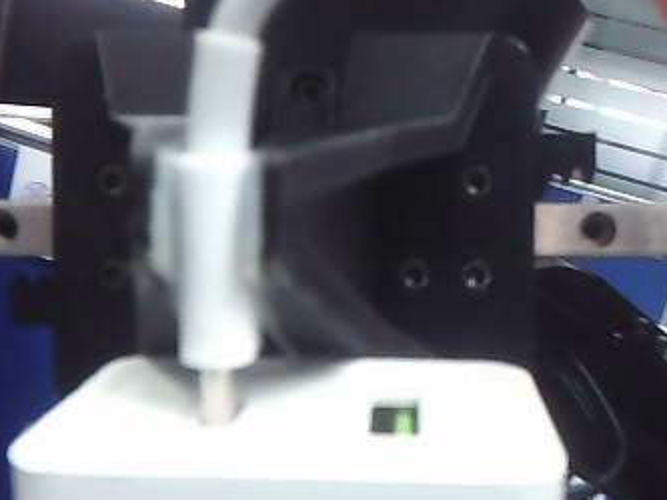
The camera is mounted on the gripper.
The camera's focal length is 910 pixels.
Q: Depth estimate for point (659,125), please.
a: 68.4 in b: 43.4 in
A: a
Q: How far into the scene is point (443,127), counting from the camera?
a: 5.4 in b: 2.7 in c: 10.8 in
A: a
Q: I want to know how far point (13,429) is from the camera.
a: 83.1 in b: 51.9 in c: 32.4 in d: 133.0 in
A: c
Q: camera distance: point (643,231) less than point (659,97)?
a: No b: Yes
A: b
Q: If I'm looking through this camera, how far away is point (641,189)?
a: 109.0 in b: 69.1 in
A: b
Q: Depth estimate for point (491,153), please.
a: 5.8 in b: 3.7 in
A: a
Q: What's the length of the vector from point (13,429) to point (643,231)?
a: 30.0 in b: 106.1 in c: 56.5 in
A: a
